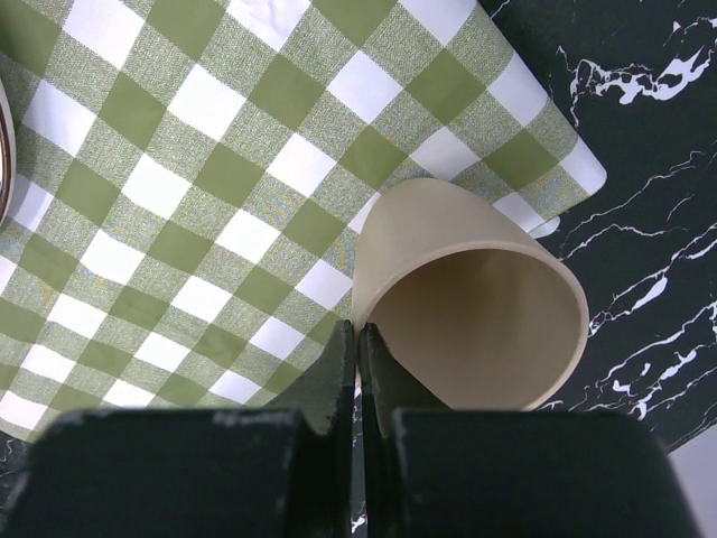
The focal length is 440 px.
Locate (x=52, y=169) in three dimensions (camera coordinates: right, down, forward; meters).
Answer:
(-0.147, -0.049, 0.206)

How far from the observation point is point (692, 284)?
269 millimetres

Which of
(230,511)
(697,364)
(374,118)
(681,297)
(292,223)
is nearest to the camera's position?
(230,511)

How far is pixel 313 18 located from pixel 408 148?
6.9 centimetres

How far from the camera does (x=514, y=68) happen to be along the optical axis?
0.183 meters

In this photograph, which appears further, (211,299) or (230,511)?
(211,299)

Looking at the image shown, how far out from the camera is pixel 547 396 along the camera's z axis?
15.3 cm

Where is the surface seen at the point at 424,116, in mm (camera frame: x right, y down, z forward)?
(28, -71, 197)

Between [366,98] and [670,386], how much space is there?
0.295 meters

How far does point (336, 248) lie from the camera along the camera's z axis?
9.41 inches

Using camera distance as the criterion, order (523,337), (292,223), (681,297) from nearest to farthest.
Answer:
(523,337) < (292,223) < (681,297)

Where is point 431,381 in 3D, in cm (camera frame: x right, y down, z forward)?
(2.8, 4.4, 17.8)

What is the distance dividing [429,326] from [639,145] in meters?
0.145

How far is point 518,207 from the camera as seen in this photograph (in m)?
0.221

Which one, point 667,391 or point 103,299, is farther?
point 667,391

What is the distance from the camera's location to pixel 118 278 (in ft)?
0.770

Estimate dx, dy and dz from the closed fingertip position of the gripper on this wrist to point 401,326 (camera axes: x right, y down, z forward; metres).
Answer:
(0.019, 0.004, 0.050)

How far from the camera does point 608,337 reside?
0.937ft

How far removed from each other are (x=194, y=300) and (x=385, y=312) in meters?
0.116

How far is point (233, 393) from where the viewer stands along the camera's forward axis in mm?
285

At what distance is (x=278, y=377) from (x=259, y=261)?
8.3cm

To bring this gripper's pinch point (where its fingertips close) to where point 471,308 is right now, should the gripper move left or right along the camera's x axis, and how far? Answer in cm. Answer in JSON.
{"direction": "right", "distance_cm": 5.2}

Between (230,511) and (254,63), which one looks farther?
(254,63)

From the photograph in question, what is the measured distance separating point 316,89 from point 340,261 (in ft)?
0.296

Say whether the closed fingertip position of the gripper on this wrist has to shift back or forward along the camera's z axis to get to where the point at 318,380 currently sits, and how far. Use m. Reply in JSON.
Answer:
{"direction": "back", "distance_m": 0.055}

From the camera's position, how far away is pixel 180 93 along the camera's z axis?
191 mm

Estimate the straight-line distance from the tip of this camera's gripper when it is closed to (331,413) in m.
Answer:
0.075
